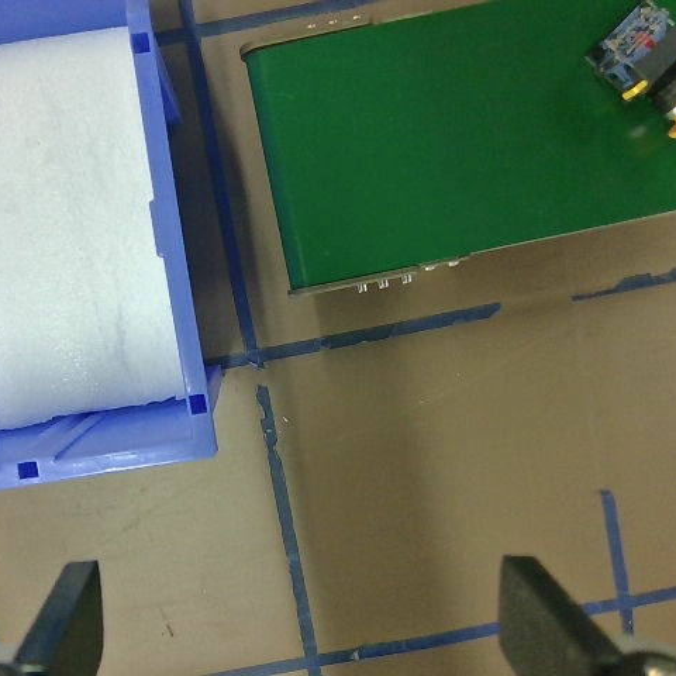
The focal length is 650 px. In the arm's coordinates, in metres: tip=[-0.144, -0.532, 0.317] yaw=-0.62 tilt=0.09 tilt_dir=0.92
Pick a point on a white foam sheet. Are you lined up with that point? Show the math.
White foam sheet: at (30, 148)
Going straight down, the gripper lands at: (264, 407)
Error right in the image ≈ -0.155 m
Error up in the image ≈ 0.185 m
Image right, in the arm's axes = (cos(yaw), sin(yaw)) = (cos(-0.62), sin(-0.62)) = (0.814, -0.581)
Image up, in the arm's axes = (-sin(yaw), cos(yaw)) = (0.581, 0.814)
Move = error right * image right + error up * image up = -0.155 * (0.814, -0.581) + 0.185 * (0.581, 0.814) = (-0.019, 0.241) m
Goal = tip + move = (-0.144, -0.532) + (-0.019, 0.241) = (-0.163, -0.291) m
Length of the move = sqrt((-0.019)^2 + 0.241^2) = 0.242 m
Lined up (within 0.02 m)? 0.242 >= 0.02, so no
